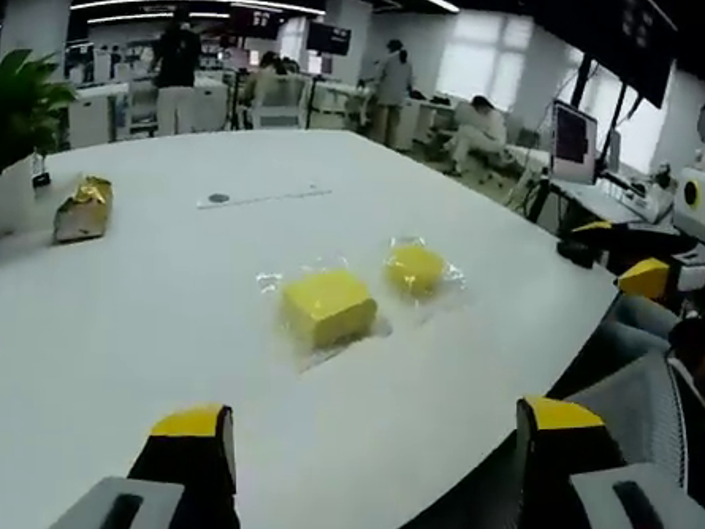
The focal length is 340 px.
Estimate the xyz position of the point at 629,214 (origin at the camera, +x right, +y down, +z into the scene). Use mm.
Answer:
(879, -152, 792)

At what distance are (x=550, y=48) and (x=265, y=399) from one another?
5.482 meters

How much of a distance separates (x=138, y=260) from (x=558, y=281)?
2.362 ft

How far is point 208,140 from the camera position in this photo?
3.148 ft

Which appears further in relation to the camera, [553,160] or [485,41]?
[485,41]

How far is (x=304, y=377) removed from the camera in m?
0.317

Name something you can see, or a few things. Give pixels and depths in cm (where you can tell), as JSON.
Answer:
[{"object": "smaller block", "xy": [415, 268], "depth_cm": 44.9}, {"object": "white table", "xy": [53, 333]}, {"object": "gold foil packet", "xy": [81, 206]}, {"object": "square block", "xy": [325, 304], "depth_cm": 35.2}]

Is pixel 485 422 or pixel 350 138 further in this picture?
pixel 350 138

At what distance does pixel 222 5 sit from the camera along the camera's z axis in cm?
438.8

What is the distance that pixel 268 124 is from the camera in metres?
2.713

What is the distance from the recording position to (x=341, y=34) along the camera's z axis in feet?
10.842

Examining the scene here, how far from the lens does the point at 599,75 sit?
3.132 m

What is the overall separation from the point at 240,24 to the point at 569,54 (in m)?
4.360

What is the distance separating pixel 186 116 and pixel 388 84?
2237 mm

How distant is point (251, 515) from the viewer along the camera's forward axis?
191 millimetres

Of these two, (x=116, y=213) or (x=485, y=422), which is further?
(x=116, y=213)

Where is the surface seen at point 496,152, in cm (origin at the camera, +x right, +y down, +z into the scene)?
(173.1, -134.8, 363.5)

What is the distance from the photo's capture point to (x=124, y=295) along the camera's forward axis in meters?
0.352
